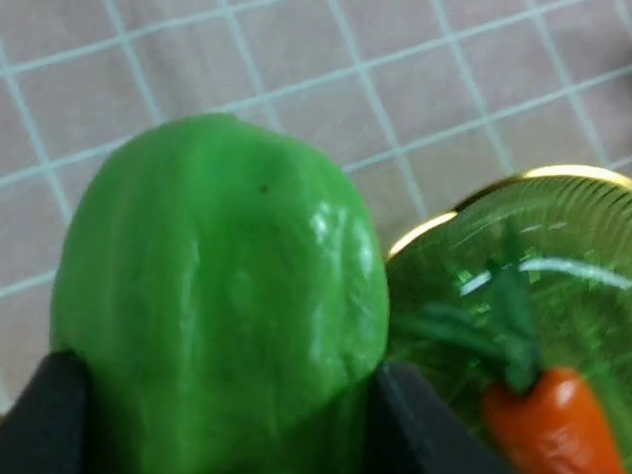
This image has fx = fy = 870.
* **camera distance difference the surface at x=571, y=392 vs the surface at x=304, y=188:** 230 mm
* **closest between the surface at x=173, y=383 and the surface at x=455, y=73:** the surface at x=173, y=383
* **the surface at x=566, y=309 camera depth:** 371 mm
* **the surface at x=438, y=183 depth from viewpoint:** 390 mm
